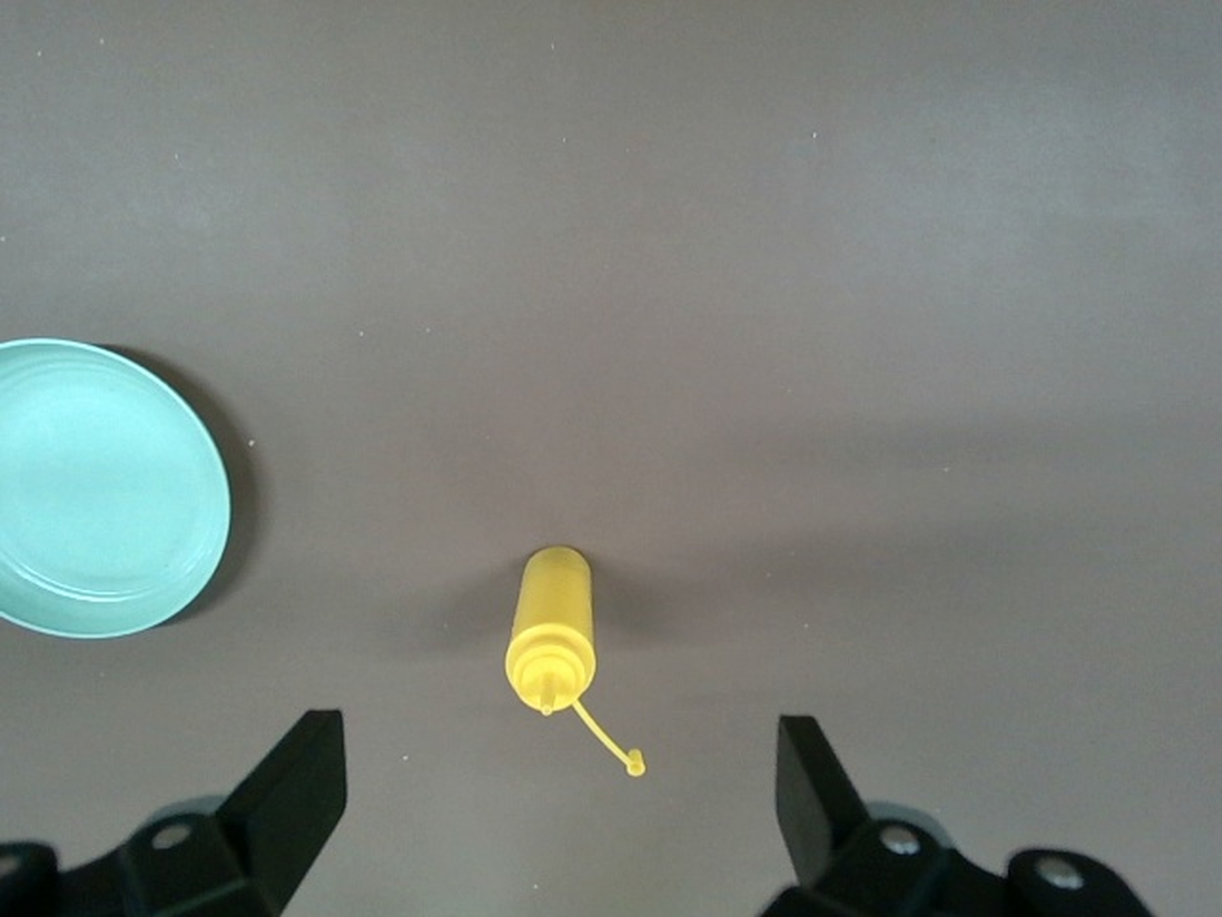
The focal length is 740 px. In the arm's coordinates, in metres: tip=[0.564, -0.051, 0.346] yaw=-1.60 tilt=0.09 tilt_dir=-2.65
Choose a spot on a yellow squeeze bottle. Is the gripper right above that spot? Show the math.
Yellow squeeze bottle: pixel (548, 660)
Spot straight below the gripper: (571, 451)
Offset right in the image ≈ -0.014 m
Offset up in the image ≈ -0.081 m
Image right, in the arm's axes = (cos(yaw), sin(yaw)) = (cos(-1.60), sin(-1.60)) = (-0.029, -1.000)
Image up, in the arm's axes = (-sin(yaw), cos(yaw)) = (1.000, -0.029)
Move = offset right · image right + offset up · image up = -0.014 · (-0.029, -1.000) + (-0.081) · (1.000, -0.029) = (-0.081, 0.016) m
Target = tip + move = (0.564, -0.051) + (-0.081, 0.016) = (0.483, -0.035) m
Distance to move = √((-0.081)² + 0.016²) = 0.083 m
Lined up (within 0.02 m)? 0.083 ≥ 0.02, so no
